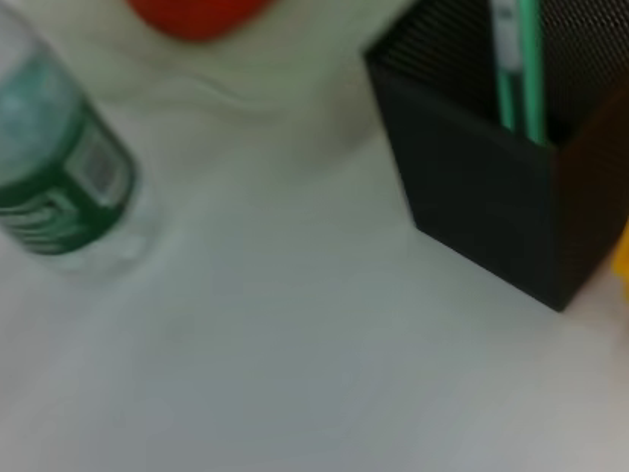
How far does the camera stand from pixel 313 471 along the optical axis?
335mm

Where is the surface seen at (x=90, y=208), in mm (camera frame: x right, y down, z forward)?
(-87, -11, 364)

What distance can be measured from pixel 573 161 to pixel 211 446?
6.93 inches

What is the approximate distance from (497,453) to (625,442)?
0.142 ft

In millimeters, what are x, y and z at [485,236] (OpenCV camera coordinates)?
(61, 0, 328)

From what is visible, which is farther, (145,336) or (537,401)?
(145,336)

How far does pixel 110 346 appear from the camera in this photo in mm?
385

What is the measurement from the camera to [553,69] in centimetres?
33.1

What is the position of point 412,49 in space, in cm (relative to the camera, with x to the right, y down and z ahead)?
(3.1, -6.0, 29.5)

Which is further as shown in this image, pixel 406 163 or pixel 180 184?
pixel 180 184

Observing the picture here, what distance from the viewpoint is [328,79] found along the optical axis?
42.4cm

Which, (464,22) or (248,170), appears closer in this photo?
(464,22)

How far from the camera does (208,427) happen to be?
13.96 inches

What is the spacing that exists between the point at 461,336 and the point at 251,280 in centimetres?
9.2

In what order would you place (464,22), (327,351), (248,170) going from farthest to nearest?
(248,170)
(327,351)
(464,22)

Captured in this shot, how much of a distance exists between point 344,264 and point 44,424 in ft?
0.45

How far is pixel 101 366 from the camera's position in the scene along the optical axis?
0.38 metres

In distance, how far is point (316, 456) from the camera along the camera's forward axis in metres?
0.34

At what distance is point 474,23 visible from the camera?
1.036ft

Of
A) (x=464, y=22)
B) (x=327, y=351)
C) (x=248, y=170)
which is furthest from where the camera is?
(x=248, y=170)

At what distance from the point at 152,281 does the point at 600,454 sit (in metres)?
0.20

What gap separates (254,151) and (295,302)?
0.08 meters

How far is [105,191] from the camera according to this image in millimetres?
366
